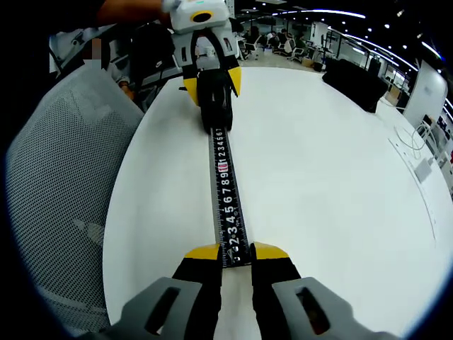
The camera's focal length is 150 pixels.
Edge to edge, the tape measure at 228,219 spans 2.5 cm.
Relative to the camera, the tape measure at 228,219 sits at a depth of 12.9 cm.
